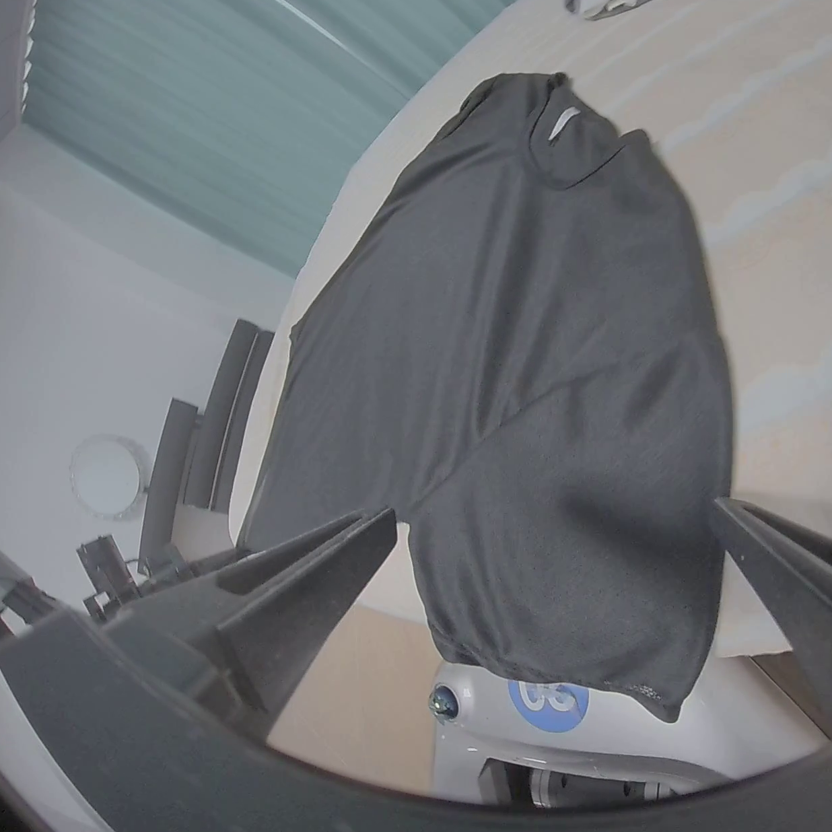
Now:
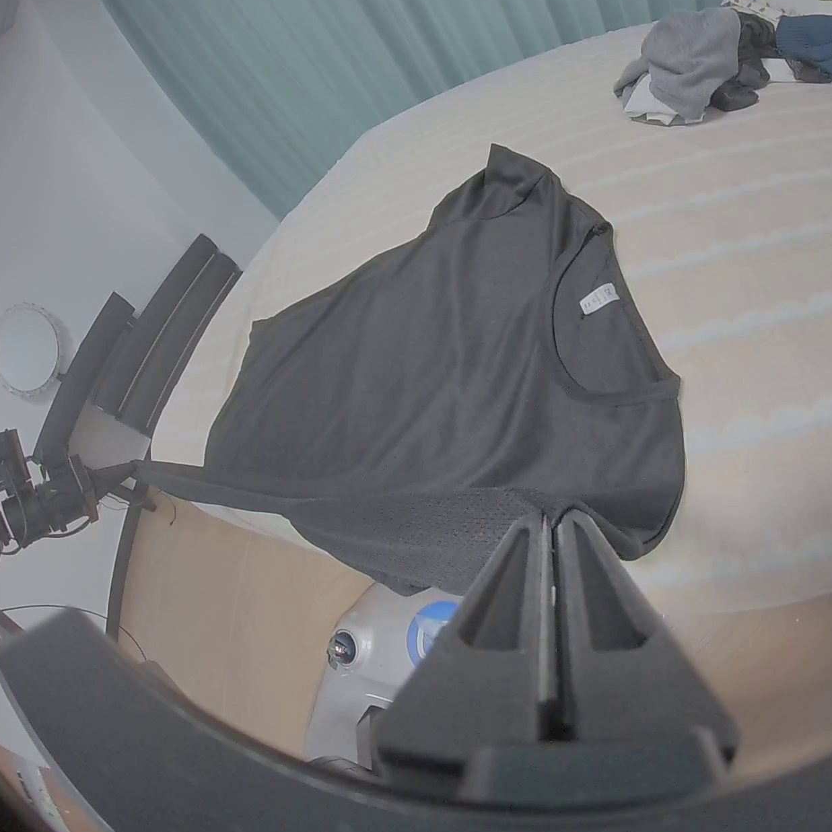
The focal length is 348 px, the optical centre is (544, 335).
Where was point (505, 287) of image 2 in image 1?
[497, 237]
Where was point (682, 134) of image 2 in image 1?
[656, 4]
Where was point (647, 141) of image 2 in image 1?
[619, 26]
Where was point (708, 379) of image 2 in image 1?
[826, 247]
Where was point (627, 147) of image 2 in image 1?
[598, 42]
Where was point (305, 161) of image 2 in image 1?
[309, 218]
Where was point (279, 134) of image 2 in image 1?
[275, 202]
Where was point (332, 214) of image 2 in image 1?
[331, 251]
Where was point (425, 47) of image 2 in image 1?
[377, 66]
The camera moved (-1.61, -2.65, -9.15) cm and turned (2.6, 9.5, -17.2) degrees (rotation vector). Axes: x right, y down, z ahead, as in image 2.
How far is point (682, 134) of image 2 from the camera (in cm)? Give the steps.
In image 1: (656, 4)
Lens distortion: too large to triangulate
Depth ≈ 39.5 cm
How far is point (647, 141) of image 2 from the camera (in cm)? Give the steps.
In image 1: (619, 26)
Lens distortion: too large to triangulate
Depth ≈ 40.9 cm
